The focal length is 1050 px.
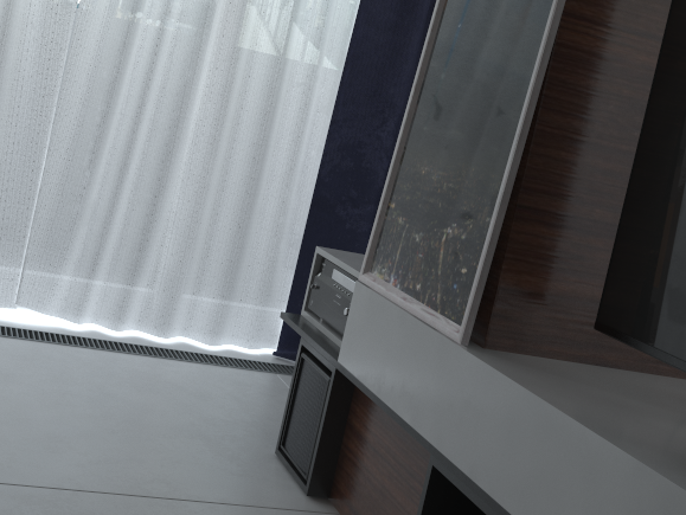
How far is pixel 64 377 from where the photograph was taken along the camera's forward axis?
2848mm

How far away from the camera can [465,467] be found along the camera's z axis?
5.96 ft

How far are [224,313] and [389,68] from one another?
99cm

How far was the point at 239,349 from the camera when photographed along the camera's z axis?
3595mm

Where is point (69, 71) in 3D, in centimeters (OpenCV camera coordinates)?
(-85, -57, 318)

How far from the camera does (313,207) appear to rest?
3.56 m

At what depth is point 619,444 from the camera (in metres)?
1.48

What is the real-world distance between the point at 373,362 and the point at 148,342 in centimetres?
138

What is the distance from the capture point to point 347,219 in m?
3.58

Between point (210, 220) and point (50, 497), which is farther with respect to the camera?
point (210, 220)

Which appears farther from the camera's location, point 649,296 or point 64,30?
point 64,30

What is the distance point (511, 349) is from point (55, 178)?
1.82 meters

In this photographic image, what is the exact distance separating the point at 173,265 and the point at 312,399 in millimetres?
1088

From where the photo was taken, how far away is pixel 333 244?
11.8ft

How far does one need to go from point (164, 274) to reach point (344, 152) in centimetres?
73

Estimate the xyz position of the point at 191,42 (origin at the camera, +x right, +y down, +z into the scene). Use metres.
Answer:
(-0.48, -0.69, 3.28)

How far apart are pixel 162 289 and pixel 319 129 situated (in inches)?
29.5

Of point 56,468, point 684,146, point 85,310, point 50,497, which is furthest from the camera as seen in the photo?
point 85,310

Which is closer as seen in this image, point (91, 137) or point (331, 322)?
point (331, 322)

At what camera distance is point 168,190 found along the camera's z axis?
336 centimetres

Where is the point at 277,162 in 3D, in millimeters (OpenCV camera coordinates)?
(-220, -319, 3508)

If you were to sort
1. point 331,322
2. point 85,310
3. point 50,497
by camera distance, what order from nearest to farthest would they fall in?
point 50,497 → point 331,322 → point 85,310

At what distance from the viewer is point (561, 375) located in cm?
185
